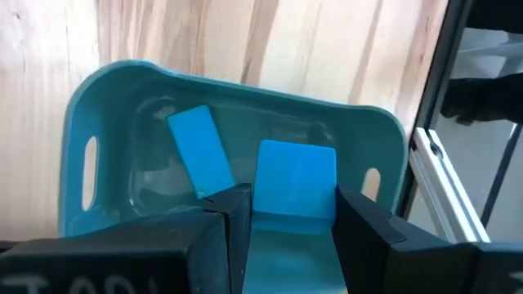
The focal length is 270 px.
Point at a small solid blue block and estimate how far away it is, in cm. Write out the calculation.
Position in the image: (295, 184)
Edges: (255, 184), (334, 188)
Size in the image = √((334 − 255)² + (188 − 184)²) = 79 px
True size ≈ 2.8 cm
Depth = focal length × true size ÷ size in the image = 270 × 2.8 ÷ 79 = 9.6 cm
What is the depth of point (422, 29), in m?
0.194
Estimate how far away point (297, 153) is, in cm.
9.8
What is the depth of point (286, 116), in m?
0.175
